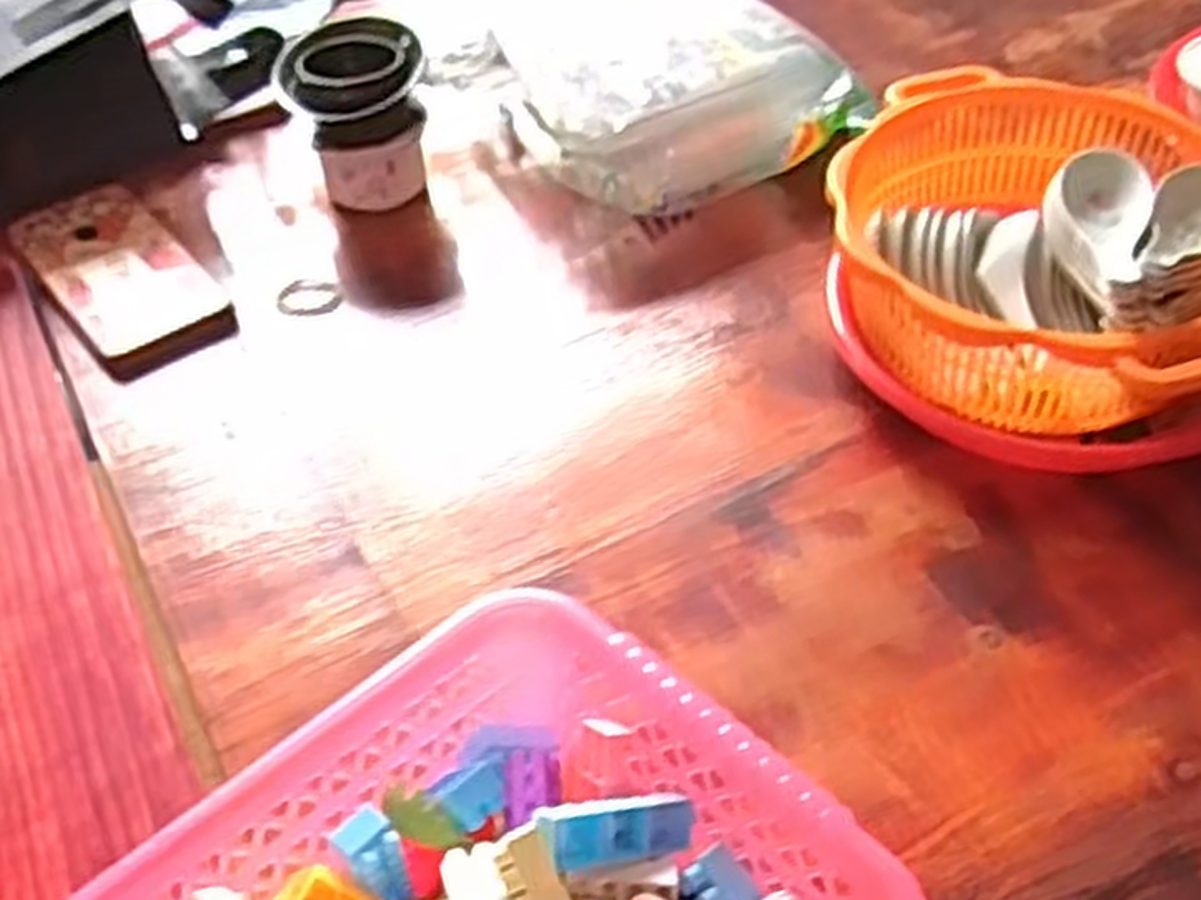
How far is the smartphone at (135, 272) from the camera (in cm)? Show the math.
Opposite edges: (61, 202), (187, 353)
Actual size across the view ≈ 11.3 cm
Size in pixels = √((187 - 61)² + (353 - 202)²) = 197 px
Focal length ≈ 1300 px
Distance = focal length · actual size / size in pixels = 1300 · 11.3 / 197 = 74.6 cm
